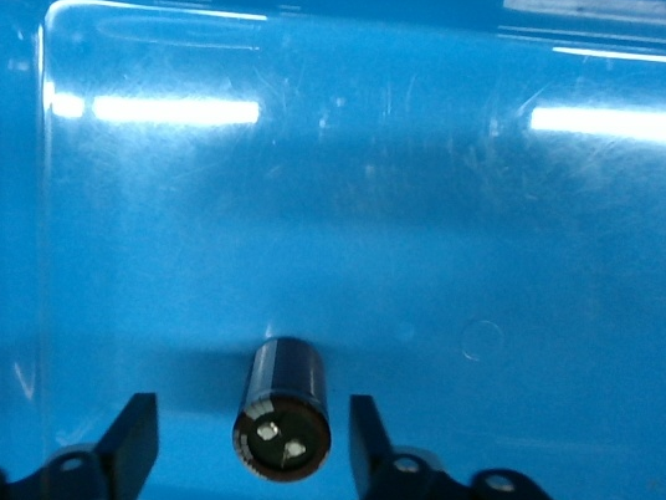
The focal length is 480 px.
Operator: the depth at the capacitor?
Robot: 14.4 centimetres
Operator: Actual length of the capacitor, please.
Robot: 5.2 centimetres
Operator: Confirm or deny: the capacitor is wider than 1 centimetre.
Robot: Yep
